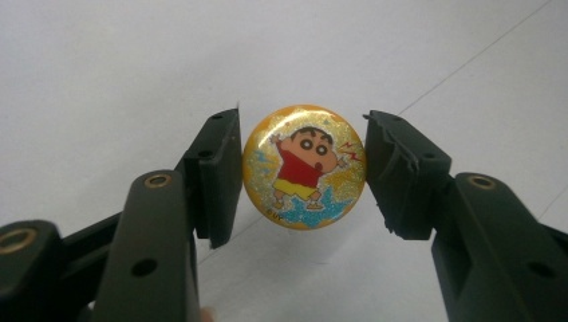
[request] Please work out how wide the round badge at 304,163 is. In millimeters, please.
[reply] 40 mm.
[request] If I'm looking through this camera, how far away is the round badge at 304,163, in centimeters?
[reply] 9.3 cm.
